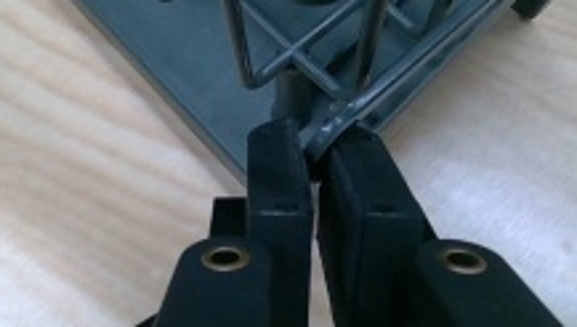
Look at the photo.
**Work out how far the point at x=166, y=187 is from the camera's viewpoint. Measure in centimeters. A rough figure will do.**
The point at x=166, y=187 appears at a camera distance of 15 centimeters.

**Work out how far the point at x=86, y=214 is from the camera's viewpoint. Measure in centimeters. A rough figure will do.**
The point at x=86, y=214 appears at a camera distance of 15 centimeters.

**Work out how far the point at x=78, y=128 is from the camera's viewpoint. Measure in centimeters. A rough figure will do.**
The point at x=78, y=128 appears at a camera distance of 16 centimeters.

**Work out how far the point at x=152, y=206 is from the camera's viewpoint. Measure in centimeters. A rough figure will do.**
The point at x=152, y=206 appears at a camera distance of 15 centimeters.

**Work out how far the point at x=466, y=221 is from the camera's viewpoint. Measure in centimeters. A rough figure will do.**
The point at x=466, y=221 appears at a camera distance of 15 centimeters.

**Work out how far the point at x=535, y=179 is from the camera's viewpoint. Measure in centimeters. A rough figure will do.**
The point at x=535, y=179 appears at a camera distance of 15 centimeters.

